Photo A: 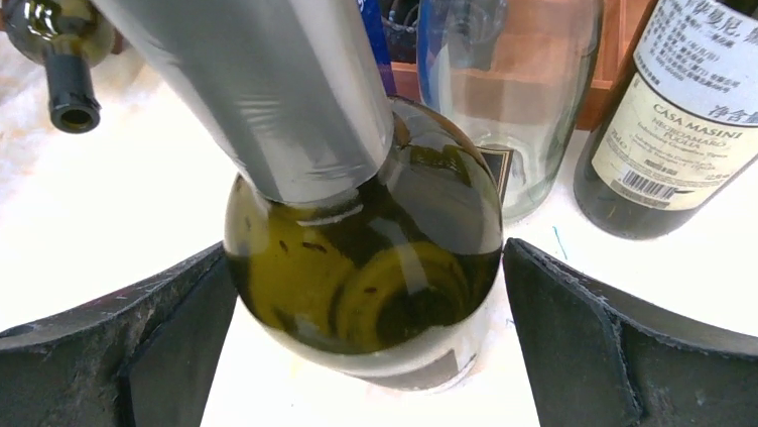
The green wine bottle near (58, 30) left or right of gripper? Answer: Left.
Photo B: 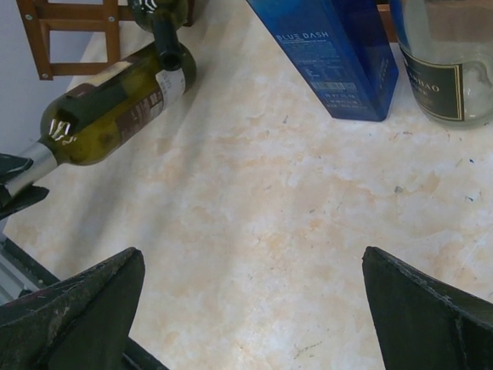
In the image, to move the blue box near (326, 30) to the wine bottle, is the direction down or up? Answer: Down.
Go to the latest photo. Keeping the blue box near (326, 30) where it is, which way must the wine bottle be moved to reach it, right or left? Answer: Right.
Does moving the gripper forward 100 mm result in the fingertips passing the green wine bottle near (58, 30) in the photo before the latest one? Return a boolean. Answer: False
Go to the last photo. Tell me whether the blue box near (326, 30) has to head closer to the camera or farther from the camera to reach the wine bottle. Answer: Farther.
